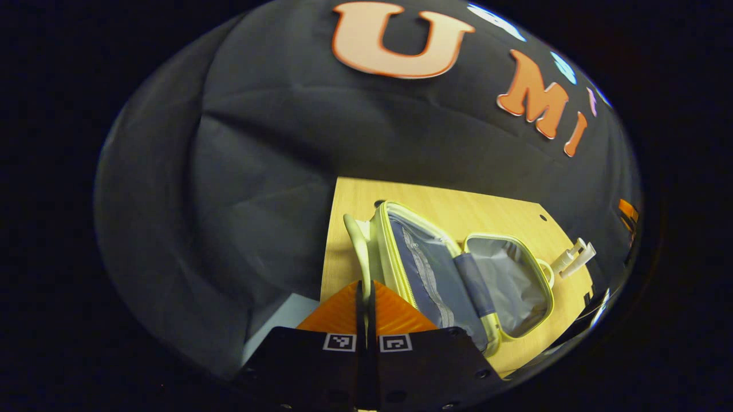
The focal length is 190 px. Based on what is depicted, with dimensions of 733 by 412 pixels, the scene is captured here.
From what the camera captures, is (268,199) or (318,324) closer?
(318,324)

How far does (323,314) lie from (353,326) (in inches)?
0.85

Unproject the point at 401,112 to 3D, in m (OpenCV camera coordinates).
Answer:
(0.092, -0.285, 0.399)

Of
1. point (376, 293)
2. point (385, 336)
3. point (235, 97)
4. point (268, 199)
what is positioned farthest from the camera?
point (268, 199)

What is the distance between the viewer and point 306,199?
0.56m

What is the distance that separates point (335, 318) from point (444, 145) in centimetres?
55.3

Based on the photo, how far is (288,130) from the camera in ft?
1.36

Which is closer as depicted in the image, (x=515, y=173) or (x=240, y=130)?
(x=240, y=130)

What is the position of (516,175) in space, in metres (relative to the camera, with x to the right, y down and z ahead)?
(0.639, -0.168, 0.563)

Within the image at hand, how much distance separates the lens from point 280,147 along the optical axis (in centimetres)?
45.5

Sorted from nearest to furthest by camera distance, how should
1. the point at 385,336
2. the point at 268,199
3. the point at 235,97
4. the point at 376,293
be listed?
the point at 385,336 → the point at 376,293 → the point at 235,97 → the point at 268,199

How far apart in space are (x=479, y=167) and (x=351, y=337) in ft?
2.22

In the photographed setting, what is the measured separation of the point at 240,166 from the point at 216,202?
0.14m

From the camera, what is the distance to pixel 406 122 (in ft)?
1.39

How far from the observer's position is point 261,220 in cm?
52.1

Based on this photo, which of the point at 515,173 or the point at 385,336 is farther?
the point at 515,173

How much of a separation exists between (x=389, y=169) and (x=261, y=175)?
39.2cm

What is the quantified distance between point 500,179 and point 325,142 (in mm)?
672

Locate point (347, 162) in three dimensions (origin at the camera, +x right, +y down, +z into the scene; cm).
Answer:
(-5.2, -16.7, 53.3)

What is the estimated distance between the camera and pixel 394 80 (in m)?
0.32

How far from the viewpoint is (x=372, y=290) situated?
12.4cm

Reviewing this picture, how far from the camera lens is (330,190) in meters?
0.57

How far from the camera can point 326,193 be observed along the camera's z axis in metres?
0.57
